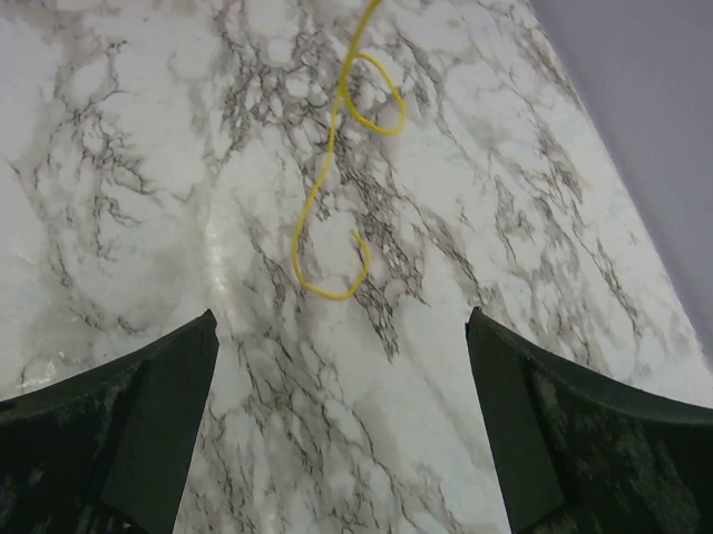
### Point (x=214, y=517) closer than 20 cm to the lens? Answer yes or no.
no

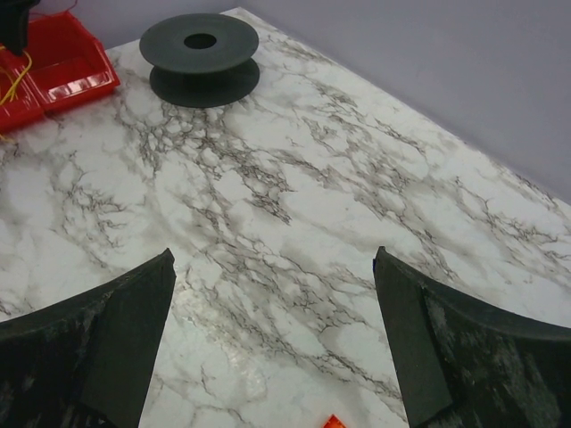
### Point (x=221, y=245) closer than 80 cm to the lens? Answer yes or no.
yes

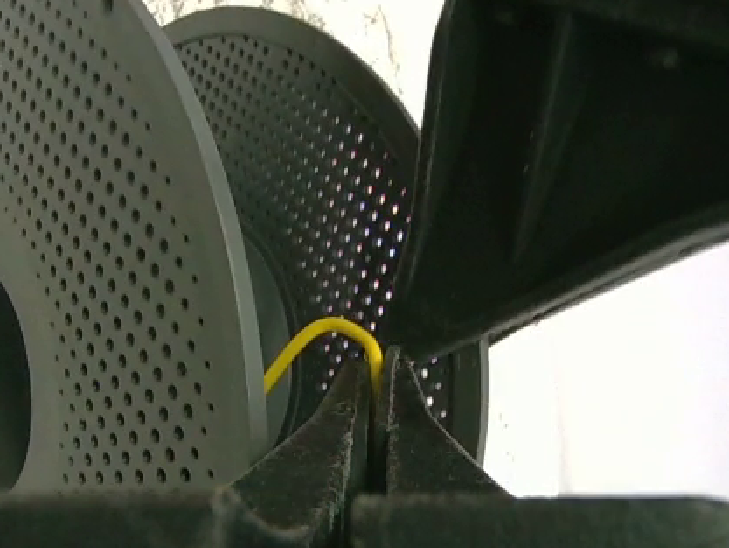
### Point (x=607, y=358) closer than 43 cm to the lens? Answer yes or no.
no

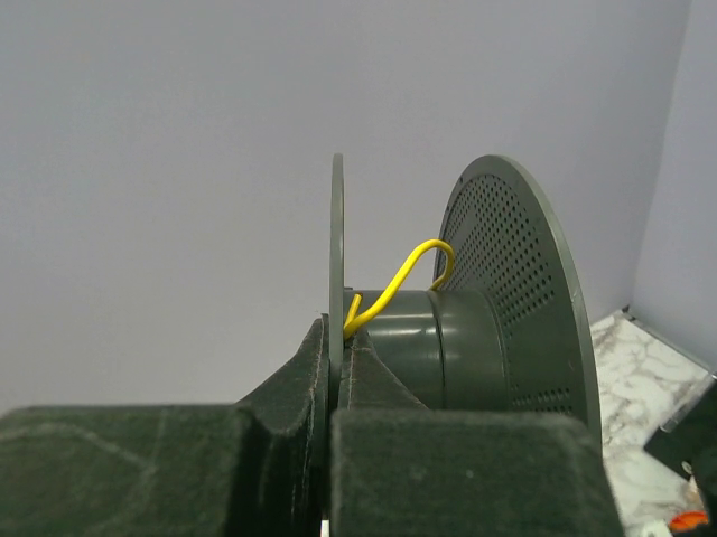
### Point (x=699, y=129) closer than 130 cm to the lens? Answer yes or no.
yes

